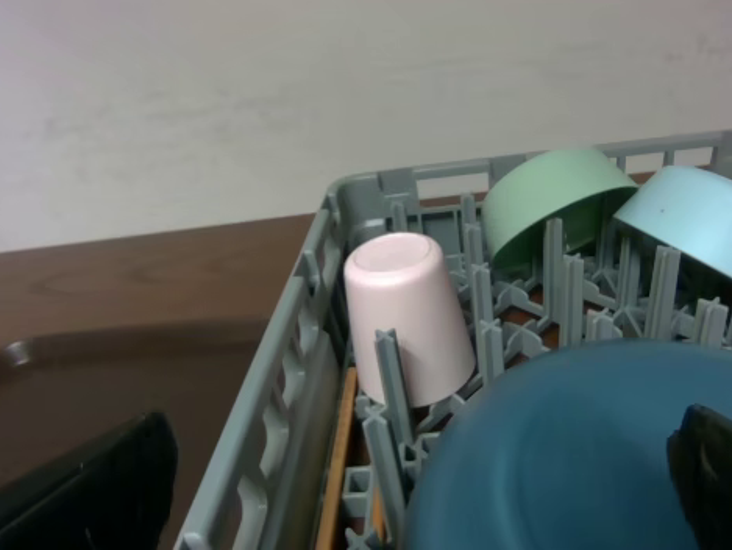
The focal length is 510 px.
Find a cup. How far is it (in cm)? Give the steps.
Position in the image: (408, 314)
Edge pixels: (396, 233), (421, 407)
Span in pixels = sqrt((421 - 396)^2 + (407 - 233)^2) = 176 px
Real span: about 10.1 cm
Depth = focal length * real span / span in pixels = 510 * 10.1 / 176 = 29.3 cm
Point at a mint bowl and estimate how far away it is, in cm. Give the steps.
Position in the image: (554, 199)
Edge pixels: (486, 237), (623, 172)
Span in pixels = sqrt((623 - 486)^2 + (237 - 172)^2) = 152 px
Real span: about 10.1 cm
Depth = focal length * real span / span in pixels = 510 * 10.1 / 152 = 33.9 cm
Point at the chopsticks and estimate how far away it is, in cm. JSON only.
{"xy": [342, 455], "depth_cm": 27.9}
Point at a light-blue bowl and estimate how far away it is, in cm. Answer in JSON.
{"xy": [717, 230], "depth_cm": 27.8}
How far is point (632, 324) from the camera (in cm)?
34.6
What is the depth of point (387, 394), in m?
0.26
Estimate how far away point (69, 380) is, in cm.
39.5
